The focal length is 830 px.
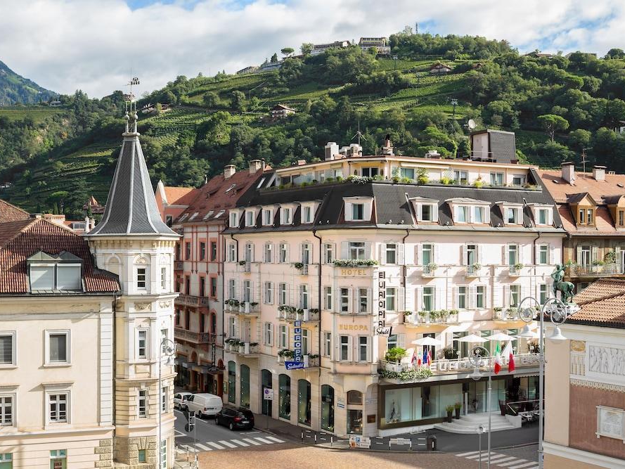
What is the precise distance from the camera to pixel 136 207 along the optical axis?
42785 mm

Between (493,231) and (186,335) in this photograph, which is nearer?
(493,231)

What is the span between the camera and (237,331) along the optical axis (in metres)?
61.6

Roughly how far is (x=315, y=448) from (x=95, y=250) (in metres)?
17.4

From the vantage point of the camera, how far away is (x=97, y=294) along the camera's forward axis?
133ft

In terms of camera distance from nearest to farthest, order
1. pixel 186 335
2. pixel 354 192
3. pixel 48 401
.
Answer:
pixel 48 401, pixel 354 192, pixel 186 335

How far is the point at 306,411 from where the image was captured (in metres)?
53.8

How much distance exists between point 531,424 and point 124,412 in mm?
26694

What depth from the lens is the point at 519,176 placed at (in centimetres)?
5910

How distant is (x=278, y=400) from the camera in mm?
56590

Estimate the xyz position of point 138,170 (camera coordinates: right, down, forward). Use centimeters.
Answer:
(-917, -336, 4382)

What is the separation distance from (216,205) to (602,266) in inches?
1229

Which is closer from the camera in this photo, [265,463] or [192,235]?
[265,463]

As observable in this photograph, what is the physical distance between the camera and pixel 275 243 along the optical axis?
57.7 m

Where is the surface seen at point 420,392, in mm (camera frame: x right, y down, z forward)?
(6712, 9762, 51463)

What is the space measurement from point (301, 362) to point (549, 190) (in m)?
22.1

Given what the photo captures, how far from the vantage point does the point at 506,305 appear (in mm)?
55085

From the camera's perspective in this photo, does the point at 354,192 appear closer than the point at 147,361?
No

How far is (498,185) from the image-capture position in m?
56.1

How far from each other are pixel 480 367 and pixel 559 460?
20.4 meters

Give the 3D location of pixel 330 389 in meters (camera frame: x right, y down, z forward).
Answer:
(1.13, 9.59, 51.55)

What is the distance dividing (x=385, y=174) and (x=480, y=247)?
25.5ft

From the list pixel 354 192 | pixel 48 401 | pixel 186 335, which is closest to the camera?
pixel 48 401
